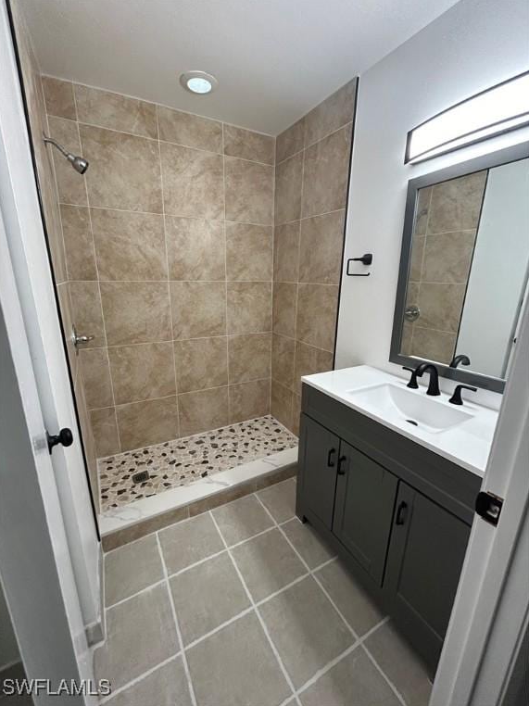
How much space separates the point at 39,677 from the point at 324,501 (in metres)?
1.12

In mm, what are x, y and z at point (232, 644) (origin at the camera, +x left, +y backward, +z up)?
(125, -1100, -1124)

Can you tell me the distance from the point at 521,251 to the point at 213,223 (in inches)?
68.7

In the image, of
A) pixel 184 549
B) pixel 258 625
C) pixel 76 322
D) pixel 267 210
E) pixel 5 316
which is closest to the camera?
pixel 5 316

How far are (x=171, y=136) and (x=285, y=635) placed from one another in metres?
2.67

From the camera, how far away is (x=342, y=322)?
175 centimetres

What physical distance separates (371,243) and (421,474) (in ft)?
3.74

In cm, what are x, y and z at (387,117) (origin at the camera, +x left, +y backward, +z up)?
(-59, -136, 113)

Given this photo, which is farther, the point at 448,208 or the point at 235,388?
the point at 235,388

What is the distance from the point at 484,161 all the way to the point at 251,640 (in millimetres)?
2036

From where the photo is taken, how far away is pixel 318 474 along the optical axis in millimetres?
1444

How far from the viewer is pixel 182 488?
1.76 meters

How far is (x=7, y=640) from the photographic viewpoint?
671 mm

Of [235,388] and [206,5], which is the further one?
[235,388]

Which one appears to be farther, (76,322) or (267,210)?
(267,210)

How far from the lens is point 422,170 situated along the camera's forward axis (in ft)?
4.14

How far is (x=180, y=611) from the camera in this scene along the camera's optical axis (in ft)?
3.96

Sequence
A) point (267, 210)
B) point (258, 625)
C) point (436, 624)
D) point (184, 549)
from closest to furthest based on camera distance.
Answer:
point (436, 624) → point (258, 625) → point (184, 549) → point (267, 210)

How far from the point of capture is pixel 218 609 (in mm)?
1218

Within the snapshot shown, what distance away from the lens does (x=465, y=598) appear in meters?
0.59

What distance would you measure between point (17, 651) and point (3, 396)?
0.65 m

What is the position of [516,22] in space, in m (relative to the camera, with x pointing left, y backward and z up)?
(-0.84, -0.94, 1.10)

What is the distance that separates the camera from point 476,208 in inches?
44.4
